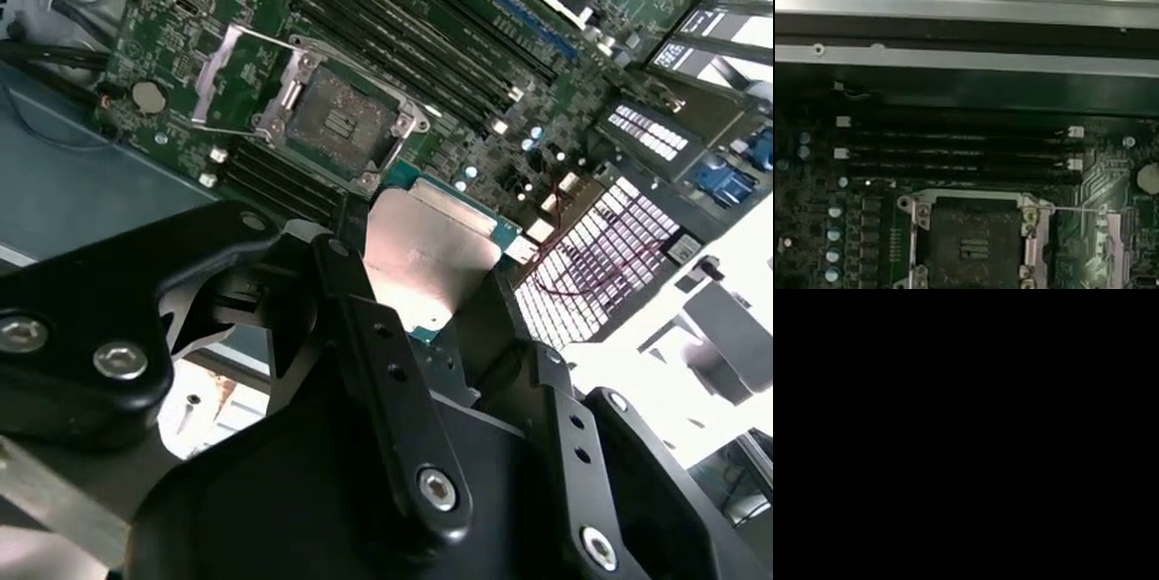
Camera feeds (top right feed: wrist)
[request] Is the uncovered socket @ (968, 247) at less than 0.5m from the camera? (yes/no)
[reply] Yes.
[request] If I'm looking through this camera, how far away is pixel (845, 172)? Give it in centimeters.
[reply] 34.3cm.
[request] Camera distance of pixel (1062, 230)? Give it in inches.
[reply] 14.1in.
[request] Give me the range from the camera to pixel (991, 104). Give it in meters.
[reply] 0.344m.
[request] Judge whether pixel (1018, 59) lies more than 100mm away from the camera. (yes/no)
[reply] Yes.
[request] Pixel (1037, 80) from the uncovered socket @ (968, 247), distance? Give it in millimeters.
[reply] 126mm.
